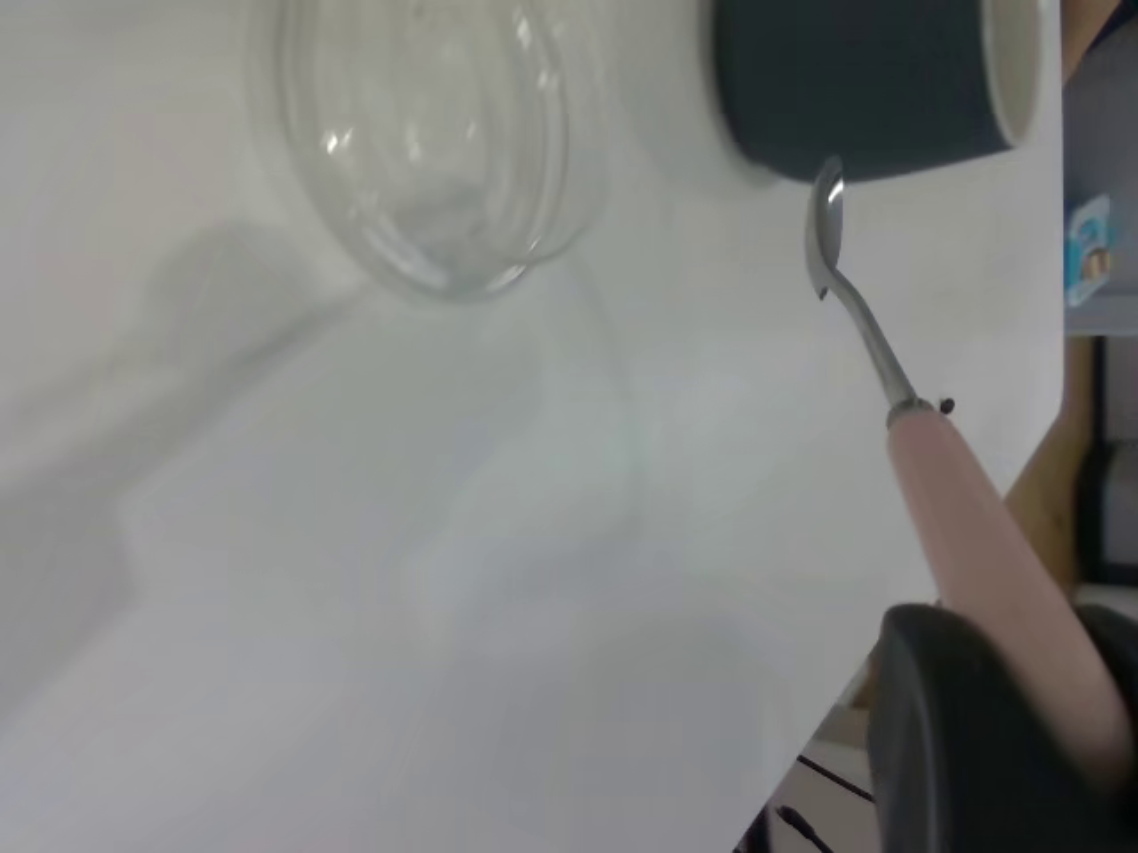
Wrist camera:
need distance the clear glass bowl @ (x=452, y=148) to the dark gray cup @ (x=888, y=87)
14.7 cm.
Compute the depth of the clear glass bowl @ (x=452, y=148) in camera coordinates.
26.8 cm.
